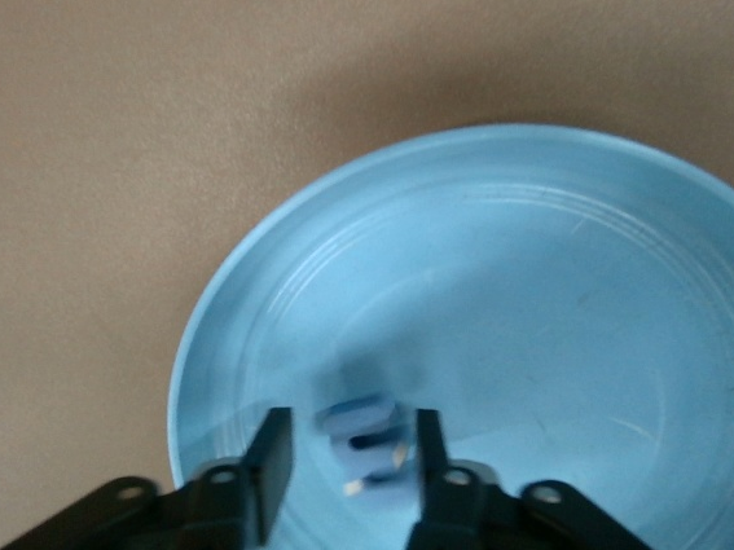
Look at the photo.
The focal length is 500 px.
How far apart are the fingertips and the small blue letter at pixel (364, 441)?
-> 6 mm
